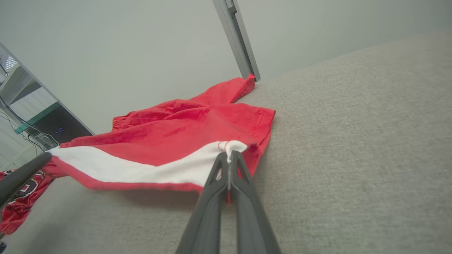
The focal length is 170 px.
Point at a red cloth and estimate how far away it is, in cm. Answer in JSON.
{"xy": [160, 147], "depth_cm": 21.7}
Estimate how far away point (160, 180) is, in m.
0.16
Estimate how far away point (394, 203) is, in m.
0.10
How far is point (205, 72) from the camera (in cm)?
68.7
